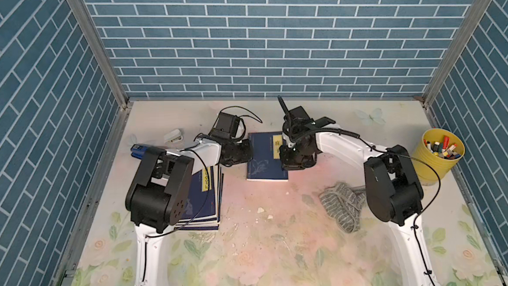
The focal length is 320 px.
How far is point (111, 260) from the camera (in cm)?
85.7
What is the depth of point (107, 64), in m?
1.111
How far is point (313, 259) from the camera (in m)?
0.856
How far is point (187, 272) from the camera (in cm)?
83.4
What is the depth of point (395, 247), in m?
0.659
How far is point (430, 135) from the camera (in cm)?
94.5
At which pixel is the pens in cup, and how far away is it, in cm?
(443, 149), 95.9 cm
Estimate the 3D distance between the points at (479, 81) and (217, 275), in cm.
96.1
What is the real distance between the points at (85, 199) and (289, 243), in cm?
65.6
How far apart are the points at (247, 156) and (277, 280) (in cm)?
34.2
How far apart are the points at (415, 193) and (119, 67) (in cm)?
103.4
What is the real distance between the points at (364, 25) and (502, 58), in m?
0.393
